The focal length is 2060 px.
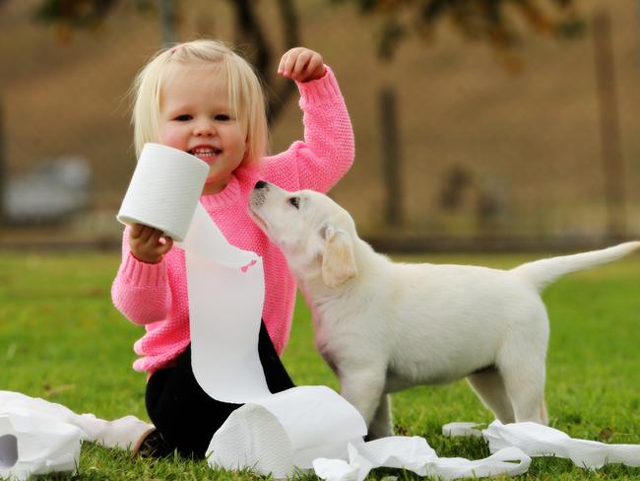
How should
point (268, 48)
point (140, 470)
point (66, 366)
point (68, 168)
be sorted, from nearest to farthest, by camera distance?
1. point (140, 470)
2. point (66, 366)
3. point (268, 48)
4. point (68, 168)

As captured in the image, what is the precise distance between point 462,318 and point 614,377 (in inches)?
122

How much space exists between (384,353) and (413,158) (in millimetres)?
34810

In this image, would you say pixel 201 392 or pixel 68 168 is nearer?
pixel 201 392

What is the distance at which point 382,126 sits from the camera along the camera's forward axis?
2645 cm

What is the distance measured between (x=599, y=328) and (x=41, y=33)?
5413 cm

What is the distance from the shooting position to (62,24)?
2637 centimetres

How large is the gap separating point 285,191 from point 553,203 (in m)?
22.5

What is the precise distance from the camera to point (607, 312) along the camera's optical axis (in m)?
13.8

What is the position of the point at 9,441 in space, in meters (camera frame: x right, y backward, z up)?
(-0.82, -5.43, -0.53)

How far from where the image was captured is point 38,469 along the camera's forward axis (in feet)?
17.0

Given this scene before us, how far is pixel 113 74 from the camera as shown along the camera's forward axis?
2334 inches

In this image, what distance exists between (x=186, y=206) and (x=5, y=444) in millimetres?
787

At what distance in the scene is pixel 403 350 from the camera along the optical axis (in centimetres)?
621

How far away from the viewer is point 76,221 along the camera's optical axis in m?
27.9

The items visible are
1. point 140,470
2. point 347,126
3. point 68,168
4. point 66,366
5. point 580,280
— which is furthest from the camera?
point 68,168

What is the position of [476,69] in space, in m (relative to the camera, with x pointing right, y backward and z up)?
(4.62, -60.97, 5.05)

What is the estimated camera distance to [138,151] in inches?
275

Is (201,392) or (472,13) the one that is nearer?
(201,392)

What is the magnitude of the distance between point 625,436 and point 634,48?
5336cm

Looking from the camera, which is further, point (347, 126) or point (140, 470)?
point (347, 126)

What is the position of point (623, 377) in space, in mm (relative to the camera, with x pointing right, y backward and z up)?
(1339, -9086, -606)

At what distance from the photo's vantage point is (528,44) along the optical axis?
208 feet
